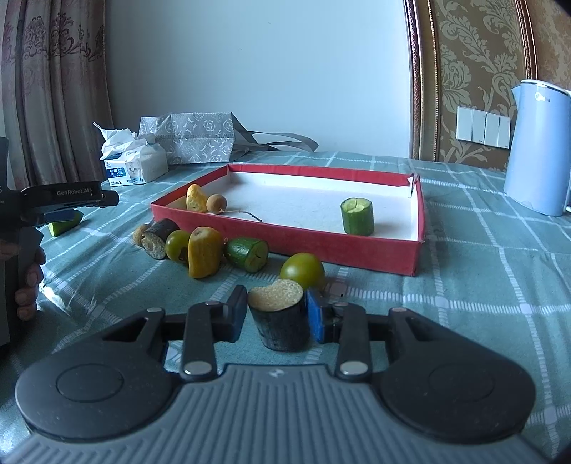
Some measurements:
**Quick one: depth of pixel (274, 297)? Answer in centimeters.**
Pixel (274, 297) sits about 13.7cm away.

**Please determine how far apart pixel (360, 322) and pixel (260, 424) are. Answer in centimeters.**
That's roughly 5.0cm.

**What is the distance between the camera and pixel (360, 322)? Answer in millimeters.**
The depth is 79mm.

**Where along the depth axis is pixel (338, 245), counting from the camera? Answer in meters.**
Roughly 0.223m from the viewpoint.

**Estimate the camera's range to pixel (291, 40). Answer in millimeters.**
Looks like 668mm.

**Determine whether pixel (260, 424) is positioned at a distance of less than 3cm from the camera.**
No.

